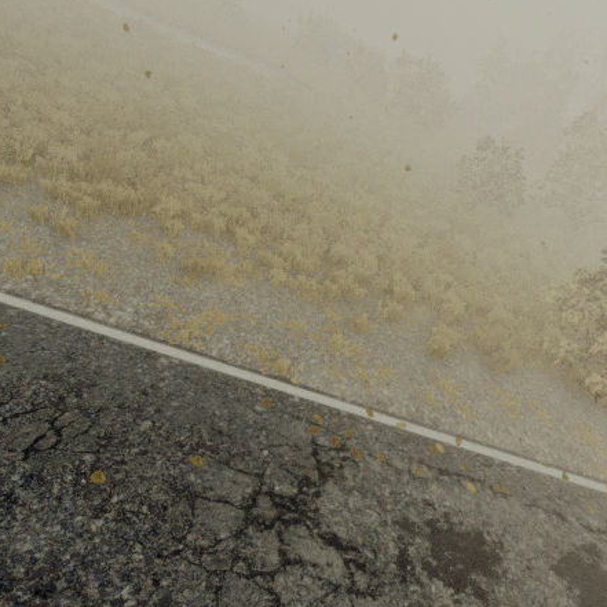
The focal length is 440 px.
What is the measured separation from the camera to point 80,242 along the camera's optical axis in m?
7.65

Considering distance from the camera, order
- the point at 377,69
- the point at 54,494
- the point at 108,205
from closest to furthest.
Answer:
the point at 54,494 < the point at 108,205 < the point at 377,69

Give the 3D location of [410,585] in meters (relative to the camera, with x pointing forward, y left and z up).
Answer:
(4.75, -1.11, -2.84)

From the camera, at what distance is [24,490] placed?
4.41m

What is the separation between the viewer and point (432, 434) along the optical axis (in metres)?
6.53

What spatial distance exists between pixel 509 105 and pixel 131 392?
3190cm

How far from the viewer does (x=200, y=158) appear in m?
11.0

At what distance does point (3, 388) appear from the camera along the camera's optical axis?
511cm

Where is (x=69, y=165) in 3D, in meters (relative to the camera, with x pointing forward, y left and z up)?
(9.14, 4.77, 2.87)

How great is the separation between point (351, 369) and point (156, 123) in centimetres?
899

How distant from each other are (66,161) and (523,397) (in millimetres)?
10189

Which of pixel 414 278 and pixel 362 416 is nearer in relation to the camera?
pixel 362 416

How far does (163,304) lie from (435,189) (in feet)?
38.8

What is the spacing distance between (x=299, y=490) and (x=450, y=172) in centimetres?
1586

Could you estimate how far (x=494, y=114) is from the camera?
2788 centimetres

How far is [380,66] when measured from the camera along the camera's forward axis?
80.0 feet

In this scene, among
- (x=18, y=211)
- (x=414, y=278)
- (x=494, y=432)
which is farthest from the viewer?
(x=414, y=278)

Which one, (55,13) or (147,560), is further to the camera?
(55,13)

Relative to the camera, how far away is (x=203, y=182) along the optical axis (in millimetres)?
10925

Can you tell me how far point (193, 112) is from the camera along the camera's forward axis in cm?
1314

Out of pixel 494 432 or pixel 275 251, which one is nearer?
pixel 494 432

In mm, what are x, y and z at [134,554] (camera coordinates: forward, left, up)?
(4279, 1474, -2179)

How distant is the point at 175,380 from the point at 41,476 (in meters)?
1.71
